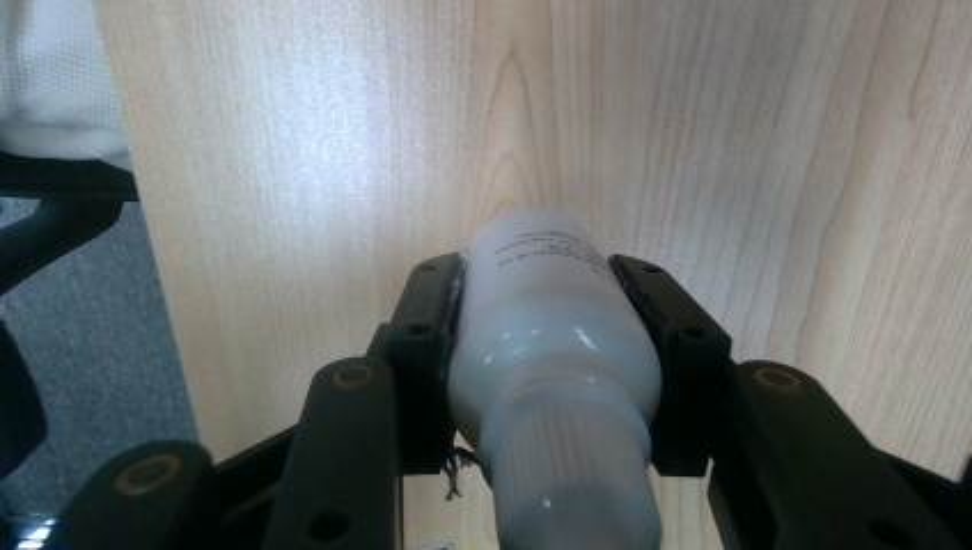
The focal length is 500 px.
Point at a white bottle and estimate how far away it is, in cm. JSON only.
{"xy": [555, 376], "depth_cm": 6.6}
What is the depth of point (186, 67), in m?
0.154
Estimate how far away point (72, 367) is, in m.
0.894
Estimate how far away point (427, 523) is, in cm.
21.9
